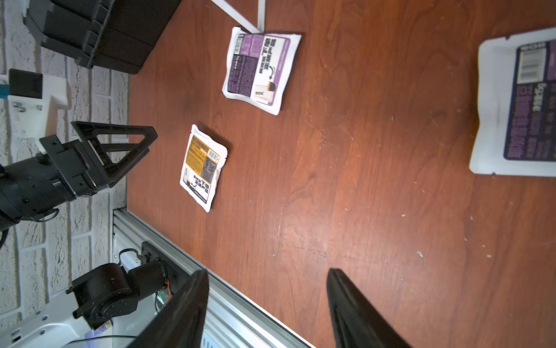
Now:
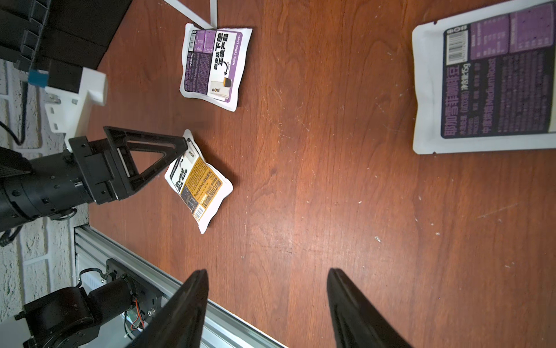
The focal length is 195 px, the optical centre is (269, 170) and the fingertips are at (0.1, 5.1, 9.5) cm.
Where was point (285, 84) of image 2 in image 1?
[331, 91]
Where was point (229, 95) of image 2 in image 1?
[272, 99]
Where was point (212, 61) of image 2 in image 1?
[258, 65]
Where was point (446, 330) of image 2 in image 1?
out of view
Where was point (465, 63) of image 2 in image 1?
[540, 82]
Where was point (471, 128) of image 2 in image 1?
[540, 152]
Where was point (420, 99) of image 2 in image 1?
[482, 116]
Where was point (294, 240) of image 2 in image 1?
[328, 245]
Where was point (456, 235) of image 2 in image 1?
[511, 260]
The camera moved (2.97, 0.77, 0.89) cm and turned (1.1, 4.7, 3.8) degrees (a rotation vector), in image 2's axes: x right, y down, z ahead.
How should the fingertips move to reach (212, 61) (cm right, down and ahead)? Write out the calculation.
Same point in image 1: (258, 65)
Lens distortion: small
With the camera's turn undone = (258, 65) rotated by (-1.1, -4.7, -3.8) degrees = (235, 70)
Disparity in x = 235 - 212 = 23 px
Pixels from centre = 235 - 269 = -34 px
Depth = (focal length · move right - pixels from centre · move ahead) / disparity = (195 · 2.97 - (-34) · 0.89) / 23 = (579.15 - (-30.26)) / 23 = 609.41 / 23 = 26.5 cm
Right of the camera ≈ -7.7 cm
Down from the camera ≈ -13.8 cm
Offset = (right, down, depth) - fingertips = (-7.7, -13.8, 26.5) - (0.1, 5.1, 9.5) = (-7.8, -18.9, 17.0) cm
Would the fingertips close on that exact spot? no
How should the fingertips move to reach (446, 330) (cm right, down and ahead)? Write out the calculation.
Same point in image 1: out of view, so can't triangulate
Depth by eye ≈ 17.1 cm
Right of the camera ≈ 15.7 cm
Down from the camera ≈ 13.1 cm
Offset = (right, down, depth) - fingertips = (15.7, 13.1, 17.1) - (0.1, 5.1, 9.5) = (15.6, 8.0, 7.6) cm
Would the fingertips close on that exact spot? no
